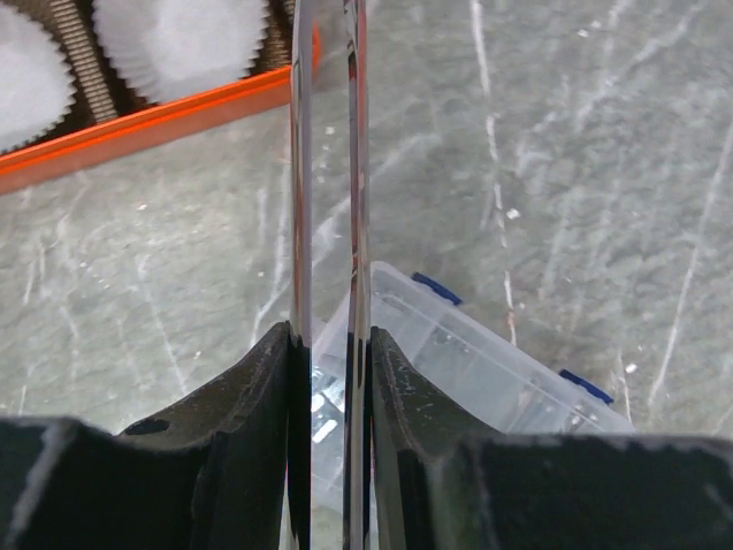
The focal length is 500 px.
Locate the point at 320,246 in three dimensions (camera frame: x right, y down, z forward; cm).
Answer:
(-2.8, -1.7, 30.3)

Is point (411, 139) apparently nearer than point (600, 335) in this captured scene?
Yes

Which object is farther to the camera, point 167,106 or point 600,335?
point 600,335

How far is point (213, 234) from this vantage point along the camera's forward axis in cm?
29.2

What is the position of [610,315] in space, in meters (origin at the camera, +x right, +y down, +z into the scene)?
(0.168, 0.028, 0.344)

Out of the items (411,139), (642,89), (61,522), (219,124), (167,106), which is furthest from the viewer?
(642,89)

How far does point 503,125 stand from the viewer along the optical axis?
0.315 m

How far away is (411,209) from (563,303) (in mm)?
123

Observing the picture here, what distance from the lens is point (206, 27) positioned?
27.0 cm

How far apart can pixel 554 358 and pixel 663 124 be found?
0.172 metres

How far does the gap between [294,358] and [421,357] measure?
172 mm

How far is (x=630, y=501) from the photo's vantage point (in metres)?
0.031

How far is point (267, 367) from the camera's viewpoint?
0.105 meters

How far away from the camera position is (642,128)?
0.331m

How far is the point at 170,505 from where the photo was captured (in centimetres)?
5.0

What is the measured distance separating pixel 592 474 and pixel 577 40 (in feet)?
1.140

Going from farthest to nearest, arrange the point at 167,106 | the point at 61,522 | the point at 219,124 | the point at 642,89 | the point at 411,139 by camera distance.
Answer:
1. the point at 642,89
2. the point at 411,139
3. the point at 219,124
4. the point at 167,106
5. the point at 61,522

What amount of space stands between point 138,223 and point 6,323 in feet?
0.312

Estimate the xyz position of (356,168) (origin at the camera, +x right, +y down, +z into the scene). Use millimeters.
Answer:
(-6, -64, 302)

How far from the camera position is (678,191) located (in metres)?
0.341

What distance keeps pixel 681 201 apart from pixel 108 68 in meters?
0.360

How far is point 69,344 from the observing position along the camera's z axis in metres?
0.286

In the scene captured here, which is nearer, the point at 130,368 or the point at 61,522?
the point at 61,522
